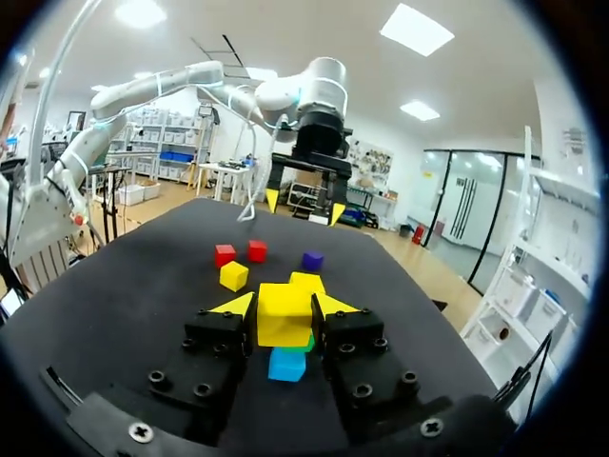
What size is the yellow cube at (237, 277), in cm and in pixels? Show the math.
Actual size ≈ 4.1 cm
Edge pixels: (221, 269), (246, 282)
Size in the image = √((246 − 221)² + (282 − 269)²) = 28 px
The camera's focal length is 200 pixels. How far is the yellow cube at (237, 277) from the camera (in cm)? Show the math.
Distance from the camera = focal length × actual size / size in the image = 200 × 4.1 / 28 = 29.3 cm
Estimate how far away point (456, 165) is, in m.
3.068
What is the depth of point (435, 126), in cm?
316.9
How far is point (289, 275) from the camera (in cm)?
35.6
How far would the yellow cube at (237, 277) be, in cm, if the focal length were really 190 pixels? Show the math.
Distance from the camera = focal length × actual size / size in the image = 190 × 4.1 / 28 = 27.8 cm
